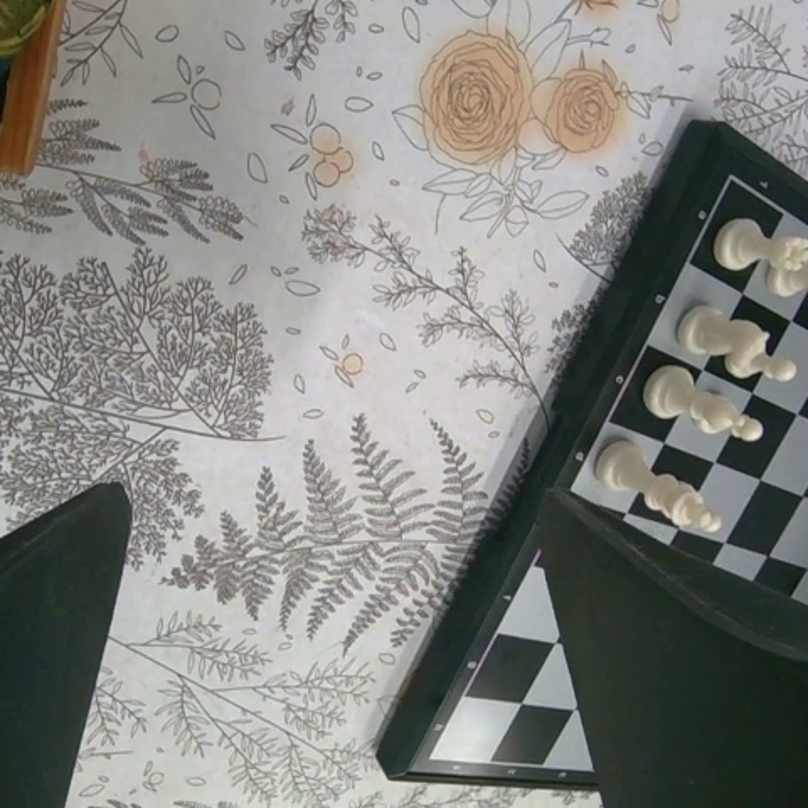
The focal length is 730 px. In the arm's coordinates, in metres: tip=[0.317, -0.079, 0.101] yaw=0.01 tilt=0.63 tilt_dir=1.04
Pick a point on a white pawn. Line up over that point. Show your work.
White pawn: at (672, 396)
Where the gripper would land: (236, 376)
Gap right in the picture ≈ 0.155 m
Gap up in the picture ≈ -0.016 m
Picture right, in the arm's axes = (cos(yaw), sin(yaw)) = (cos(0.01), sin(0.01)) = (1.000, 0.010)
Picture up, in the arm's axes = (-sin(yaw), cos(yaw)) = (-0.010, 1.000)
Move = gap right × picture right + gap up × picture up = 0.155 × (1.000, 0.010) + (-0.016) × (-0.010, 1.000) = (0.155, -0.014) m
Goal = tip + move = (0.317, -0.079) + (0.155, -0.014) = (0.472, -0.093) m
Length of the move = √(0.155² + (-0.014)²) = 0.156 m
Lined up already (within 0.02 m)? 0.156 ≥ 0.02, so no
